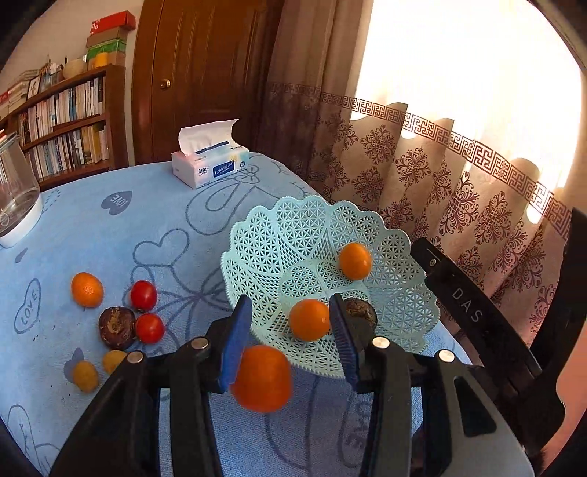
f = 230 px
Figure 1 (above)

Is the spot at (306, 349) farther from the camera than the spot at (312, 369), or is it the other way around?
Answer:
the spot at (306, 349)
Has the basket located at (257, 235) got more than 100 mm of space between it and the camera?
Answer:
yes
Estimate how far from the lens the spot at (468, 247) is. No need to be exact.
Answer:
434 mm
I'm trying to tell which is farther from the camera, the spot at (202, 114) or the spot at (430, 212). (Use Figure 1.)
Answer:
the spot at (202, 114)
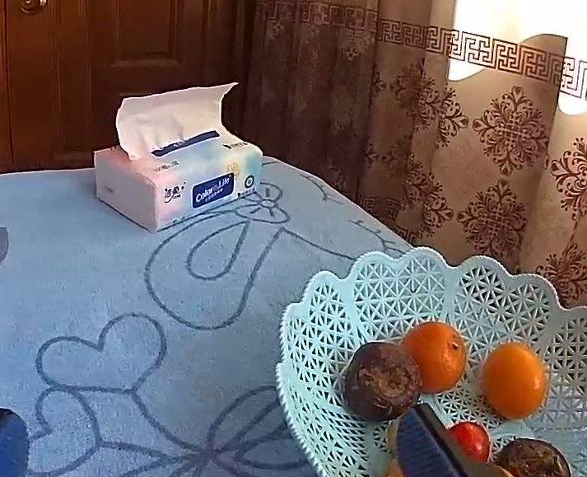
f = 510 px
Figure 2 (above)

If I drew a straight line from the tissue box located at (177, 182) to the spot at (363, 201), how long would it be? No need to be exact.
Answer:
813 mm
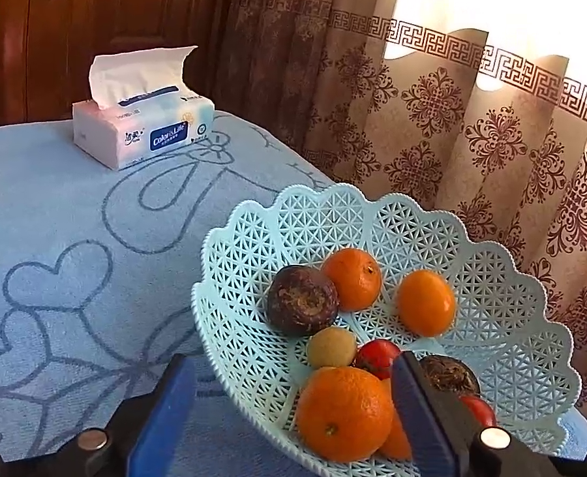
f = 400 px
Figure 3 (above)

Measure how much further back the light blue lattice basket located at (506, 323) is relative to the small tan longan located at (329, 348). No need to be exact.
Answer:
35 mm
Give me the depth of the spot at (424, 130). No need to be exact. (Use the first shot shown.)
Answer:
463 mm
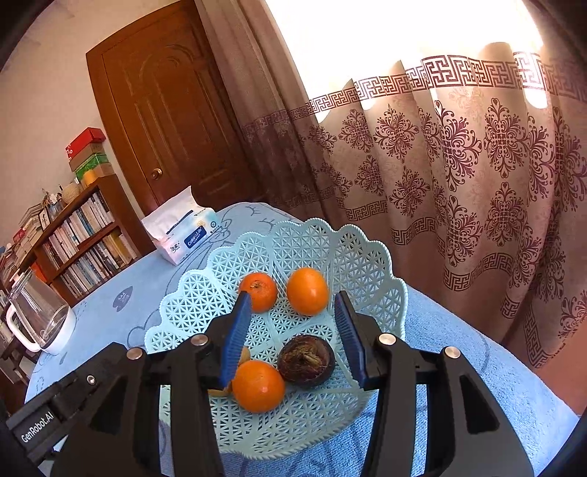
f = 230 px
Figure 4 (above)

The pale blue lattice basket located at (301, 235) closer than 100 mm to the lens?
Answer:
no
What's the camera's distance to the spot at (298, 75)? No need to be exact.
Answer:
591 mm
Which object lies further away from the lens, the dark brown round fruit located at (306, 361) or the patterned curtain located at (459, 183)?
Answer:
the patterned curtain
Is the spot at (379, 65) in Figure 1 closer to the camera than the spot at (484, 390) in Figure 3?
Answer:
no
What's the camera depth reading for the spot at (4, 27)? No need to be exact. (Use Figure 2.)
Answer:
1090 mm
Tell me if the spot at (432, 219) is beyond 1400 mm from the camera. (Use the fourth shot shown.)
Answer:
no
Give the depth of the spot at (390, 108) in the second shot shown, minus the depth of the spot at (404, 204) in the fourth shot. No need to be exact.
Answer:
548 mm
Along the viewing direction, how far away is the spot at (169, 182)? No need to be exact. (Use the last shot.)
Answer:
1201 mm
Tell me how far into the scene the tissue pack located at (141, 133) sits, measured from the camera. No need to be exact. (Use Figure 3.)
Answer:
345 mm
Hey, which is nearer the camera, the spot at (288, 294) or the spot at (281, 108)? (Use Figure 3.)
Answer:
the spot at (288, 294)
